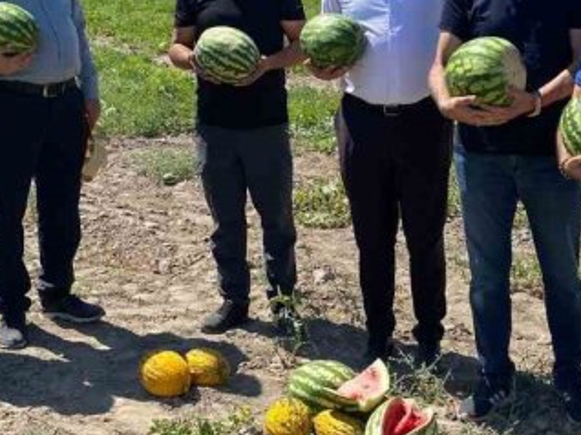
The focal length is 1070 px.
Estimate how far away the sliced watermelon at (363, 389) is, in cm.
559.0
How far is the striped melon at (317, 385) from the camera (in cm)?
559.8
